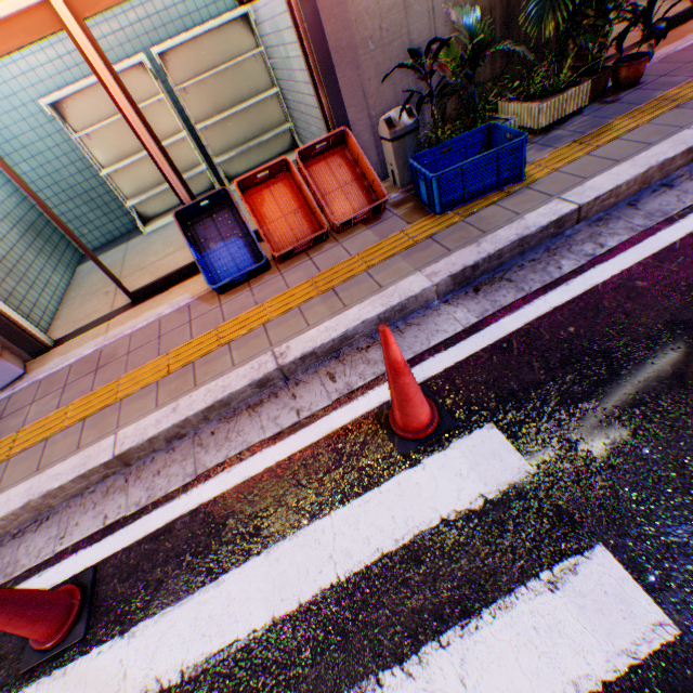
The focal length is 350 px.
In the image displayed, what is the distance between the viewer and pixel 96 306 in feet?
14.9

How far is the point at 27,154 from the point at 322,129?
453cm

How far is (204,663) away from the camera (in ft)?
5.60

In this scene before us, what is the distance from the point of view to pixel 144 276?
4.73 m

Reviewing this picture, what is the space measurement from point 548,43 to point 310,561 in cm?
587

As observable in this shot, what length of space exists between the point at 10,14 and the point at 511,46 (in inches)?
163

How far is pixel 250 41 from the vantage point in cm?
532

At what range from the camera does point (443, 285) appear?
110 inches

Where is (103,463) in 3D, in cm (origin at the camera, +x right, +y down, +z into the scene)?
(-181, 88, 258)

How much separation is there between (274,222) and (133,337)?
1941 millimetres

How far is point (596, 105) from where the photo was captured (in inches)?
155

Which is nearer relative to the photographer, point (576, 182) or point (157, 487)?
point (157, 487)

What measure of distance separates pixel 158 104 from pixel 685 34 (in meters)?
7.36

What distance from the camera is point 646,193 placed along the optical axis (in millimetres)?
2965

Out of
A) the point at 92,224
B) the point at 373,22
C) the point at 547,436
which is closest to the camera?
the point at 547,436

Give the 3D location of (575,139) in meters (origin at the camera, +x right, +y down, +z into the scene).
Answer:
(2.36, -2.14, 3.57)

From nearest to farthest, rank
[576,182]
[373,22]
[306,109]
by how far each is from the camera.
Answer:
1. [576,182]
2. [373,22]
3. [306,109]

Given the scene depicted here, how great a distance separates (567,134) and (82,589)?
5680 mm

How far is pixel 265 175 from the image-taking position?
12.2ft

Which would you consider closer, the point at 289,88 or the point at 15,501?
the point at 15,501

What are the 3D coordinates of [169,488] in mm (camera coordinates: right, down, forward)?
(-1259, 1013, 2465)

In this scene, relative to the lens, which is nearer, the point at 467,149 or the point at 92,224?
the point at 467,149

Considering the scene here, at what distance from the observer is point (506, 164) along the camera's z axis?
321cm
